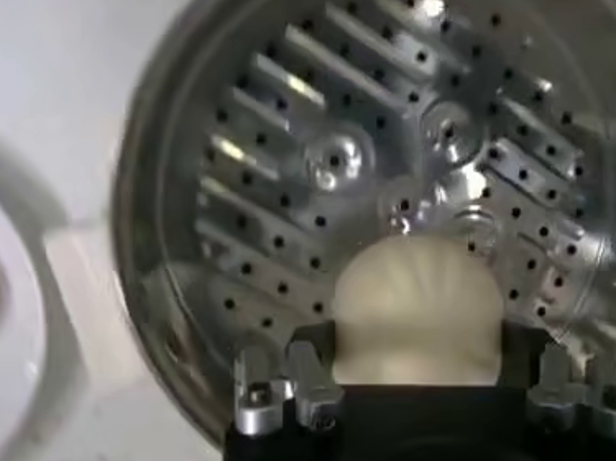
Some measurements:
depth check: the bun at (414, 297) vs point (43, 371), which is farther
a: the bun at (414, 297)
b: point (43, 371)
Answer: b
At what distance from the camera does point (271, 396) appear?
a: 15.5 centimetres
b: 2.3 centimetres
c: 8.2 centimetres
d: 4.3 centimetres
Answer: a
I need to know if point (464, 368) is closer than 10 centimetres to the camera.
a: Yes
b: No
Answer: b
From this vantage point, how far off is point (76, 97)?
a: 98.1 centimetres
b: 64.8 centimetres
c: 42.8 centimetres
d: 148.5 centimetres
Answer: c
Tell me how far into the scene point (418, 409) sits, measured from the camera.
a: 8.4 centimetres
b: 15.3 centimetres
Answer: b
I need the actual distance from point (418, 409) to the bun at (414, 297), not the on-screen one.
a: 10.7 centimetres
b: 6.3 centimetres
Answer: b
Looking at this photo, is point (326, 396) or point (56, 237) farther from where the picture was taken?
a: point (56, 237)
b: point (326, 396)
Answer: a
